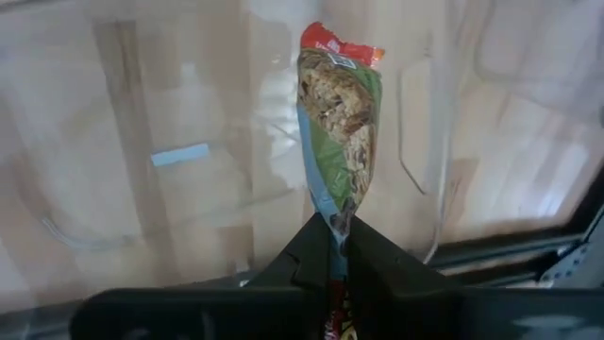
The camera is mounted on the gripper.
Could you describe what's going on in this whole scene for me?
A dark gripper at the bottom of the view is at one end of a colourful wrapper with a picture of a crumbly, oat-like snack on it. Behind it are clear, see-through containers or panels over a pale wooden surface. A dark frame-like edge runs along the lower part of the view.
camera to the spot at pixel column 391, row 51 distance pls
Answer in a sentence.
From where the picture was taken, the spot at pixel column 391, row 51 is about 0.23 m away.
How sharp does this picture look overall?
Rather soft and blurry
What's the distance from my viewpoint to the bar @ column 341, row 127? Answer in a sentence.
The camera sees the bar @ column 341, row 127 at a depth of 0.09 m.
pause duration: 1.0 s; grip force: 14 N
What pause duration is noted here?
1.0 s
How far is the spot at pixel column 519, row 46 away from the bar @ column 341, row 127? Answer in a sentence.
The distance separating the spot at pixel column 519, row 46 and the bar @ column 341, row 127 is roughly 0.26 m.
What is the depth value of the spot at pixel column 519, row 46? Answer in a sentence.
The camera depth at the spot at pixel column 519, row 46 is 0.26 m.
